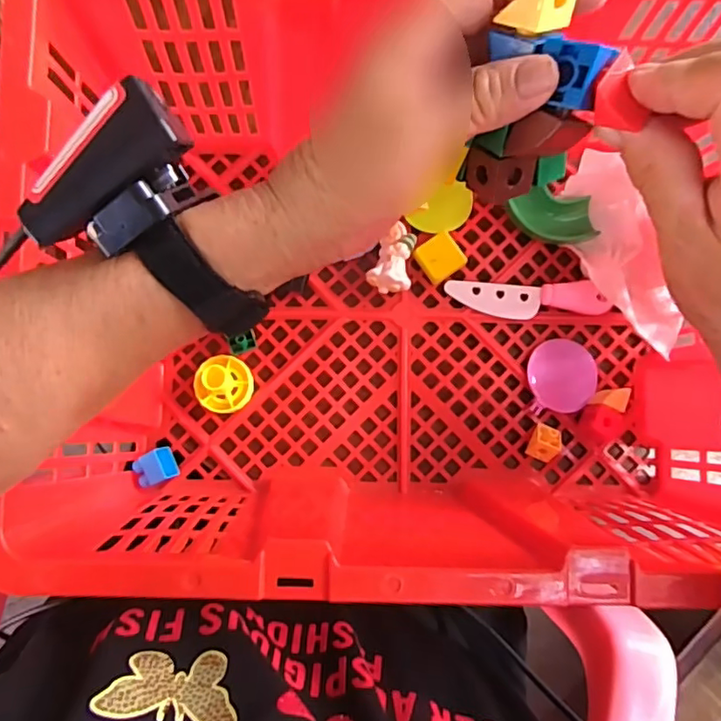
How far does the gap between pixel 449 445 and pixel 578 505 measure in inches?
4.00

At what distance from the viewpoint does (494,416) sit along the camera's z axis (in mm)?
443

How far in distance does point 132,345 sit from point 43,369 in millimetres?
36

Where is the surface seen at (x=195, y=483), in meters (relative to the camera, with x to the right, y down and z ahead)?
(-0.127, 0.094, 0.422)

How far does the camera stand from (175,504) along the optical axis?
14.84 inches

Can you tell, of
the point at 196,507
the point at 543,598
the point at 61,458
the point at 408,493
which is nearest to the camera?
the point at 543,598

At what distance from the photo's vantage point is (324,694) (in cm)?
26.6

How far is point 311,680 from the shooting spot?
0.27 m

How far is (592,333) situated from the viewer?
0.47 metres

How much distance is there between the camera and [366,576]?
0.28m

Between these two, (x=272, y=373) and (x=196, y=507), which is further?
(x=272, y=373)

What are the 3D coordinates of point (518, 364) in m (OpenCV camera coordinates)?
(0.124, 0.003, 0.450)

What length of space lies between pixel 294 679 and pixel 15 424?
17.8 centimetres

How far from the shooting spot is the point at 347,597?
27.4 centimetres

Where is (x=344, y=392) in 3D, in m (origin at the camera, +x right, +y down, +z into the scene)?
(-0.013, 0.025, 0.440)

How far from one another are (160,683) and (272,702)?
51mm

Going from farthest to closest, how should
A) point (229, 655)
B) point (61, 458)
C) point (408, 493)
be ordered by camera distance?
point (408, 493) → point (61, 458) → point (229, 655)

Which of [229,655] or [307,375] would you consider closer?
[229,655]

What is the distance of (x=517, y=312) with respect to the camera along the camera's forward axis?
0.45m

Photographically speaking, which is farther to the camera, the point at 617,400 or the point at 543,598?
the point at 617,400

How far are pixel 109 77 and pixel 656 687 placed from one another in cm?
56.6

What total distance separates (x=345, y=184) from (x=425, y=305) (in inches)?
9.68

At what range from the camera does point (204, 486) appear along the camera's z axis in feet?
1.38
